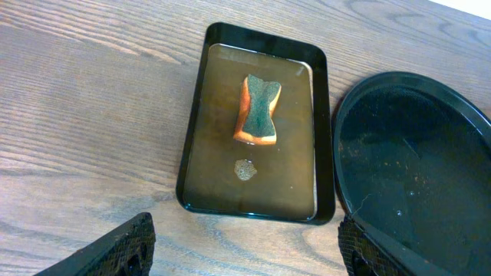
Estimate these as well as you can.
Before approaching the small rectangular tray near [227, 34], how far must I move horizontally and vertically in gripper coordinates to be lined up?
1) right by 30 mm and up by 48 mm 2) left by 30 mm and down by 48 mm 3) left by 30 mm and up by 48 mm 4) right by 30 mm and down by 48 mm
3) left by 30 mm and up by 48 mm

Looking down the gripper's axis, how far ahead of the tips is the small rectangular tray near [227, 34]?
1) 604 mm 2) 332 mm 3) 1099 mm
2) 332 mm

